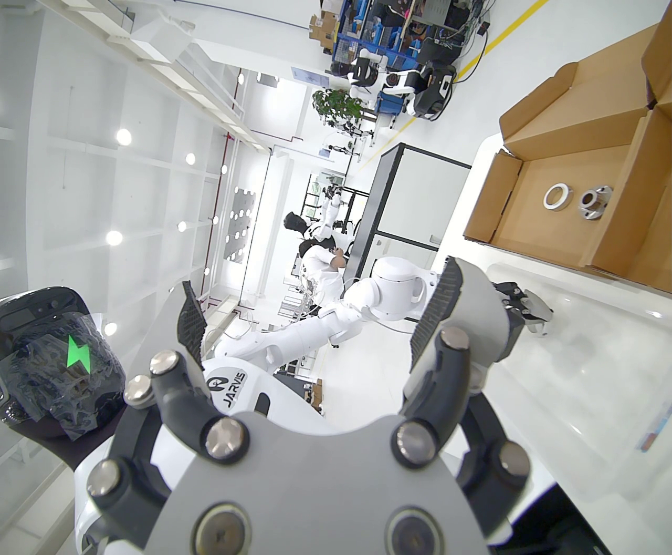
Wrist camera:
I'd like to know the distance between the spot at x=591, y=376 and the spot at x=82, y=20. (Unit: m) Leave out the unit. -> 4.561
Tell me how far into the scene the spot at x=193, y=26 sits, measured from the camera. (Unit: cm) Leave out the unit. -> 318.2
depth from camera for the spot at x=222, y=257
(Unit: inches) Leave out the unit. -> 254.6
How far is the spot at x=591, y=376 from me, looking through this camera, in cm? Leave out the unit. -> 31.8
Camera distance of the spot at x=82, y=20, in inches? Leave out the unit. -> 91.5
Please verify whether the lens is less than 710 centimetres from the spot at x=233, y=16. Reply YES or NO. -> YES.
